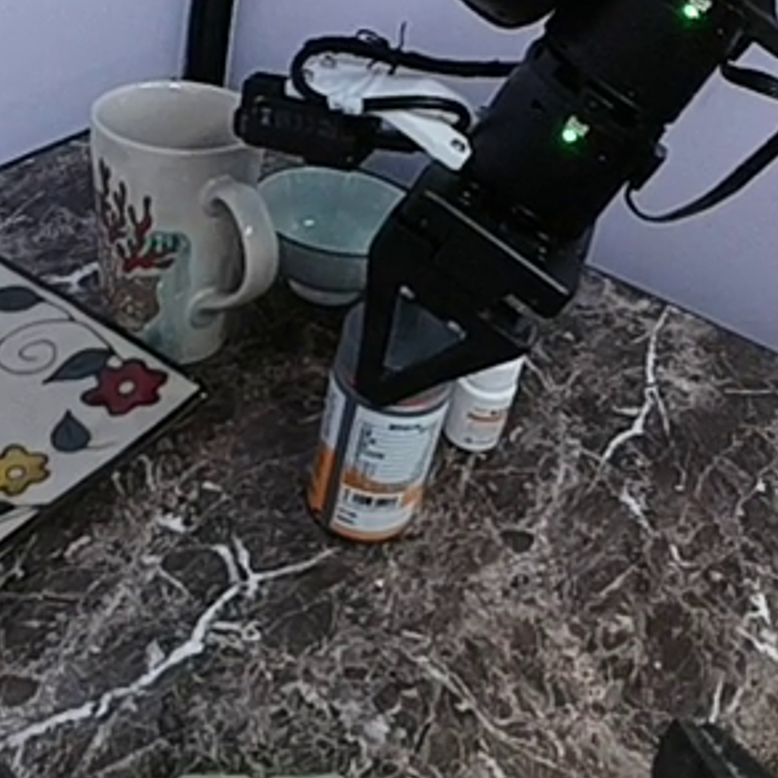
**Is it false that the mug sits left of the photo's centre? Format: JSON**
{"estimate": "no"}

**Suppose a light puff of air blows the mug slightly toward the camera's right. Do the mug and the white bottle at (479, 410) end up further apart or closer together? Format: JSON**
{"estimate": "closer together"}

